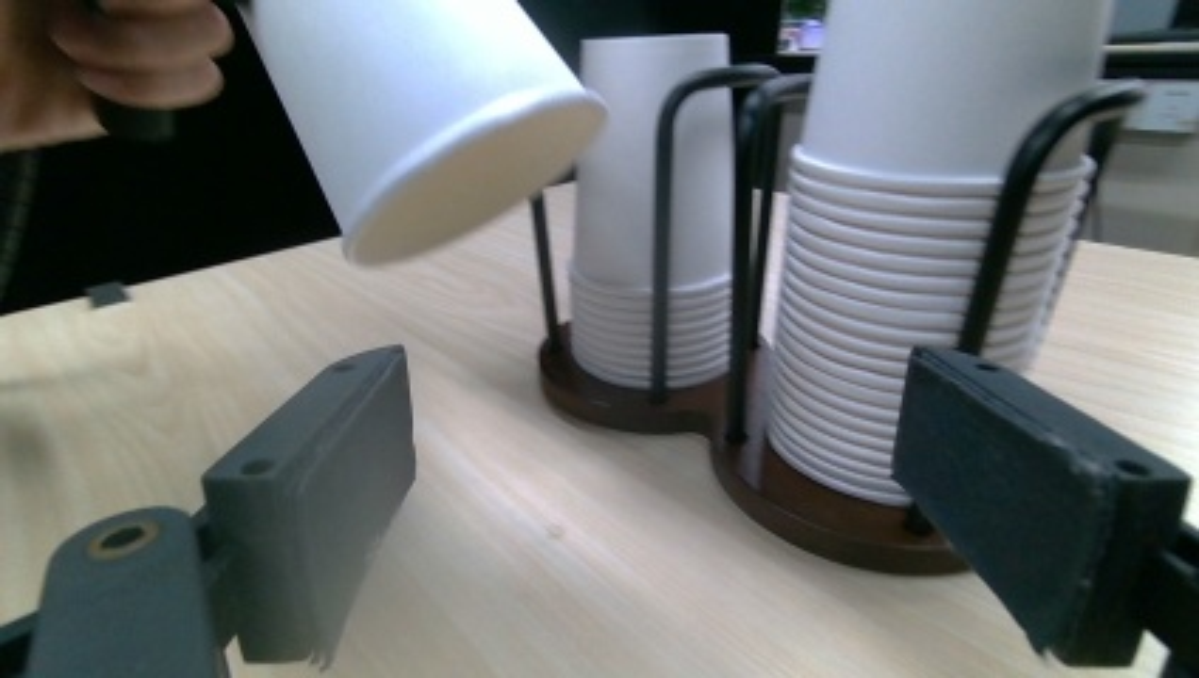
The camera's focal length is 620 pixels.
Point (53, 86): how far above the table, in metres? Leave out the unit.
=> 0.137
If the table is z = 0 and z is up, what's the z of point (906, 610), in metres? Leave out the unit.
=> 0.000
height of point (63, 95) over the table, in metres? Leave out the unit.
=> 0.134
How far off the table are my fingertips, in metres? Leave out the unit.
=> 0.087
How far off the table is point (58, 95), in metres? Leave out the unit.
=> 0.134
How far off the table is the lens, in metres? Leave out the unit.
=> 0.142
